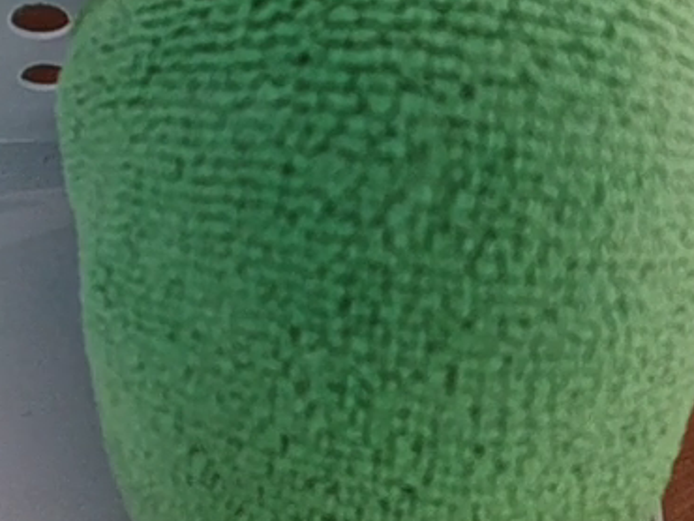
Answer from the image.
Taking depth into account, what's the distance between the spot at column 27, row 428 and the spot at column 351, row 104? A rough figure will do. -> approximately 9cm
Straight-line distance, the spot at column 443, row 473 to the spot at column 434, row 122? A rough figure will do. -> approximately 3cm
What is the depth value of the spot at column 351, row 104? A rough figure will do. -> approximately 5cm
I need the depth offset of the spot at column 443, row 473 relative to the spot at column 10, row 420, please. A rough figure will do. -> approximately -5cm
